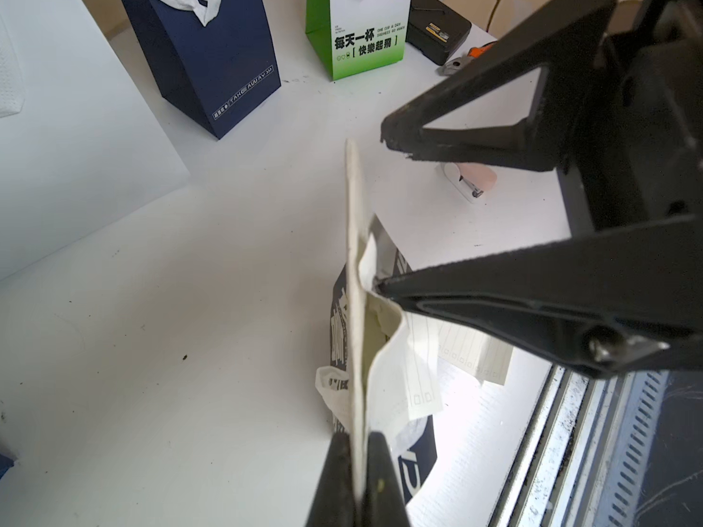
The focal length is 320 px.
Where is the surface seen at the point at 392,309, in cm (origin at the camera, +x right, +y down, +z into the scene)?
(1.6, 1.6, 12.0)

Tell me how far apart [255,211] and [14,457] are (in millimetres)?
299

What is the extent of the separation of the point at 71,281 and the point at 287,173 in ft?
0.83

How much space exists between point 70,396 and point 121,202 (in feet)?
0.61

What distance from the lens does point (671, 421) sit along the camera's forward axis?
0.36 meters

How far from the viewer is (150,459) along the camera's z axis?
0.954 feet

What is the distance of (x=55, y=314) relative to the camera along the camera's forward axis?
12.67 inches

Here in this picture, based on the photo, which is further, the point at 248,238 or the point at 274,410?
the point at 248,238

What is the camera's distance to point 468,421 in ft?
1.09

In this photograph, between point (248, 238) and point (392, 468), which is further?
point (248, 238)

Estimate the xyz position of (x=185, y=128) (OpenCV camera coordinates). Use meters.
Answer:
(-0.210, -0.160, 0.411)

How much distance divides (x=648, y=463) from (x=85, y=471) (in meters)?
0.56

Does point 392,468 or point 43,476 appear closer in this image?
point 392,468

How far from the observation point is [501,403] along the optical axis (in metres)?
0.34

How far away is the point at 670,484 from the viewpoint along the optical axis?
33.3 cm

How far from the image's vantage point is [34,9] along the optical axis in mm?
245

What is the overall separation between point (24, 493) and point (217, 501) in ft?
0.52

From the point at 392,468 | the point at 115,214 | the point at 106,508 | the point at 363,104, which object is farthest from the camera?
the point at 363,104

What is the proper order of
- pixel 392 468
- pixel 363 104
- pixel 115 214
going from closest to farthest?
pixel 392 468, pixel 115 214, pixel 363 104

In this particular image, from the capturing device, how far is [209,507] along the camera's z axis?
28.3 centimetres

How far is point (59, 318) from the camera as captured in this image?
32.1 cm

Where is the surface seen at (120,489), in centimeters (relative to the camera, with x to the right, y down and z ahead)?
(-20.2, 18.6, 28.1)

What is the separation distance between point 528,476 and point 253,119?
0.51 metres
